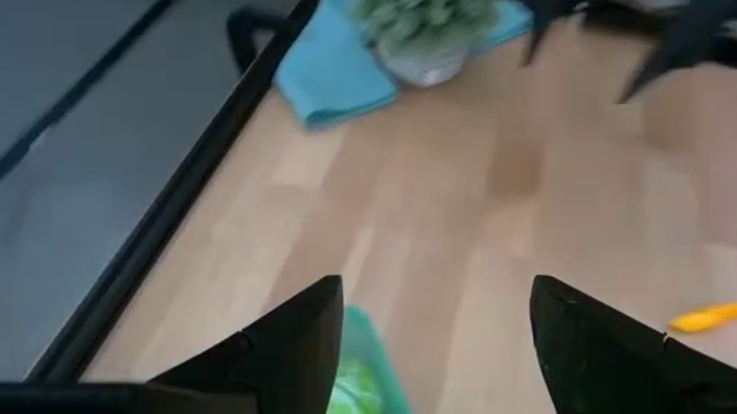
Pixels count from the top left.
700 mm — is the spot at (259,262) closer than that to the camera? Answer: yes
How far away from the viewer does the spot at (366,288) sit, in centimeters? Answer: Its depth is about 35.6 cm.
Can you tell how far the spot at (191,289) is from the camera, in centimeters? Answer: Close to 36.0 cm.
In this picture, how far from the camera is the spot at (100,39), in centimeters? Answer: It's 203.7 cm away.
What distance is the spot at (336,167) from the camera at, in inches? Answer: It's about 16.9 in away.
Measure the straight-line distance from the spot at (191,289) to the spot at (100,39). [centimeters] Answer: About 210.4 cm, straight-line.
